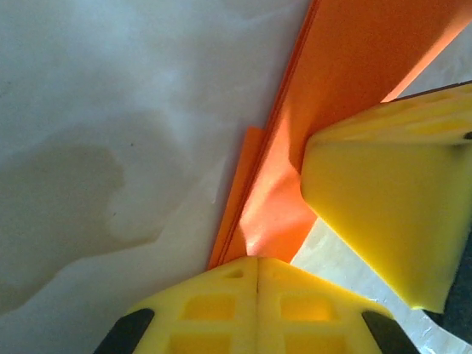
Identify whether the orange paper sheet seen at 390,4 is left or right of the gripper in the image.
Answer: right
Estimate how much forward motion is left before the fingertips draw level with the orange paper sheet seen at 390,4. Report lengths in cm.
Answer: ~4.3 centimetres
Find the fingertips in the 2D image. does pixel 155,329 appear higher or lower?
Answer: lower
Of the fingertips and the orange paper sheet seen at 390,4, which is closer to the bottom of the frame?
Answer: the fingertips
